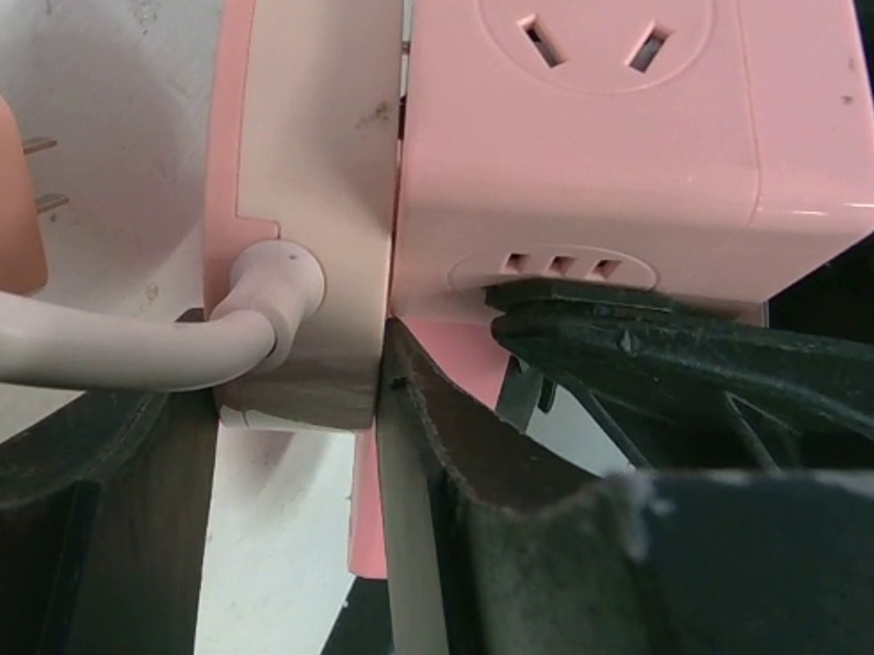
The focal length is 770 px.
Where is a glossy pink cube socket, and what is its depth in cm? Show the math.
Location: (645, 150)
Edge pixels: (408, 85), (870, 101)
Apparent size = sqrt((870 - 408)^2 + (101 - 85)^2) = 462 px
Real size: about 5.9 cm
Depth = focal length * real size / apparent size = 770 * 5.9 / 462 = 9.8 cm
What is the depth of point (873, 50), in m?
0.15
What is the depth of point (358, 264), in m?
0.11
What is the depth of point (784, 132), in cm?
9.5
